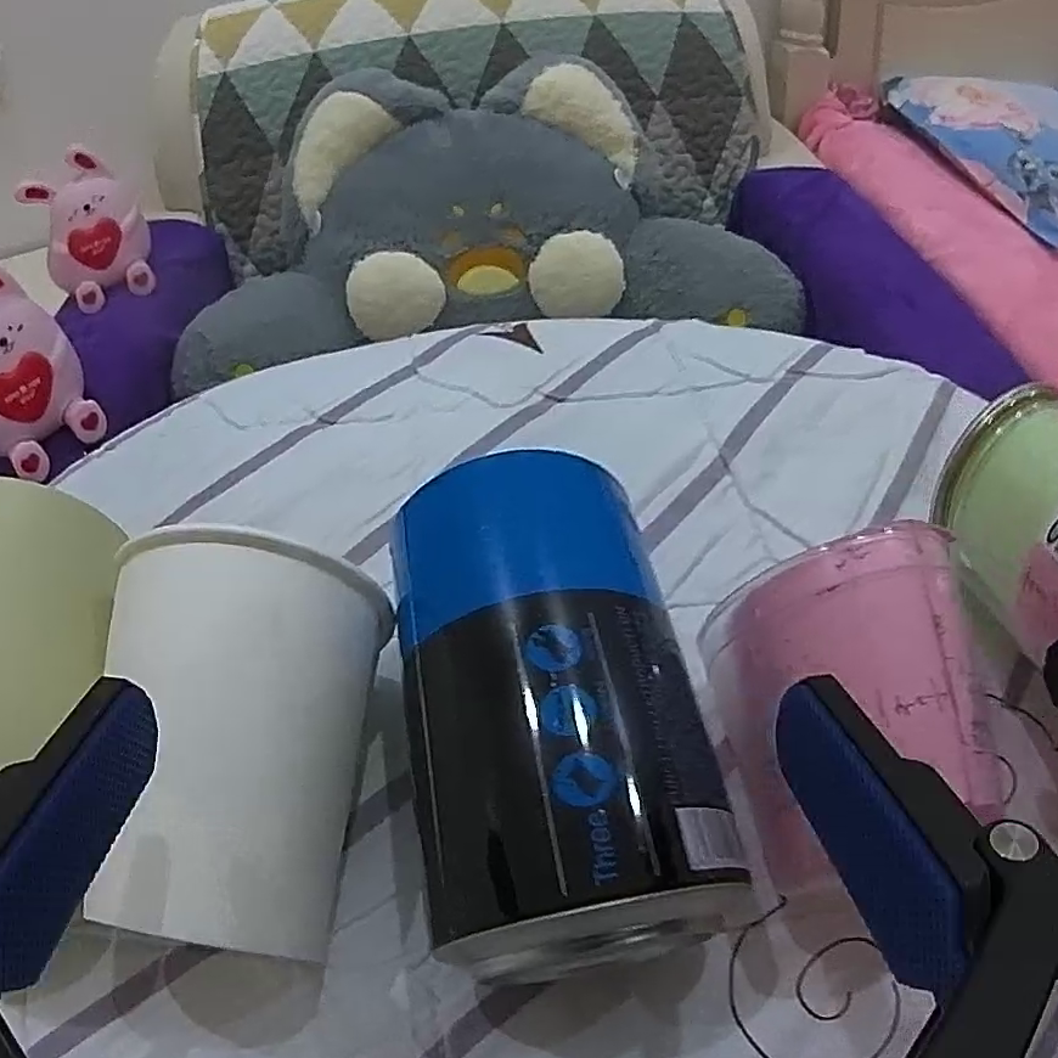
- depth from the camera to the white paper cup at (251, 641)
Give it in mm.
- 145mm
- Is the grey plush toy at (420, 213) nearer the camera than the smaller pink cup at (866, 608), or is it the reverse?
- The smaller pink cup
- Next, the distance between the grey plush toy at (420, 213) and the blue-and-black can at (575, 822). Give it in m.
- 0.660m
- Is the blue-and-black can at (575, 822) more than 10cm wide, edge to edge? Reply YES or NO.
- NO
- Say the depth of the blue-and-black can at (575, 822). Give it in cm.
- 11.5cm
